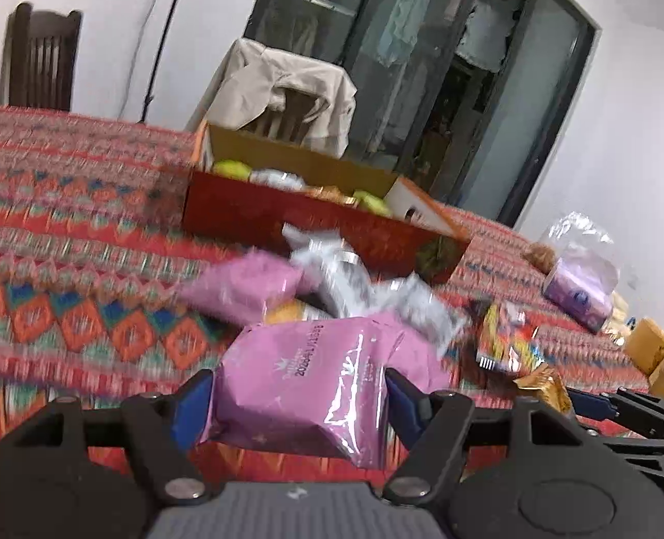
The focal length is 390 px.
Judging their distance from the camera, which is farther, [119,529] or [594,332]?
[594,332]

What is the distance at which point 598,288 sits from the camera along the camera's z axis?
0.587 metres

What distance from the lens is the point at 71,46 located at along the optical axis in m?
0.794

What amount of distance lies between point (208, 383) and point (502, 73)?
275.6 cm

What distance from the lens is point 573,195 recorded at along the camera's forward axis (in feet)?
8.085

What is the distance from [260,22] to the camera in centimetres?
173.6

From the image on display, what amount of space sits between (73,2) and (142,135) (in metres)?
0.704

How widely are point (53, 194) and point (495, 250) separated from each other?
753 mm

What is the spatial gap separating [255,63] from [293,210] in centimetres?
107.9

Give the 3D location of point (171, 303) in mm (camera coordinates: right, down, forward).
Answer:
(-116, 24, 260)

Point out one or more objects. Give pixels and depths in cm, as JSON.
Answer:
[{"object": "red cardboard box", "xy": [318, 220], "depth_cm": 37.6}, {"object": "pink snack packet", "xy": [310, 382], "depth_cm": 12.6}, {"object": "patterned cloth", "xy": [19, 258], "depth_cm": 22.3}]

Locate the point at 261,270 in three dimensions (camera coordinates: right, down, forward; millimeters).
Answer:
(-54, 0, 292)

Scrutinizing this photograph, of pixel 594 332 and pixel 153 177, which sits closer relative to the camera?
pixel 153 177

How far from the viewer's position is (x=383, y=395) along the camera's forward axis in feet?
0.423

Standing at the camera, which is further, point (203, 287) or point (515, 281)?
point (515, 281)

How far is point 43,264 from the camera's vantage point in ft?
0.758

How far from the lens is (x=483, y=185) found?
8.647 feet

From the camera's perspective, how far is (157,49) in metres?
1.439
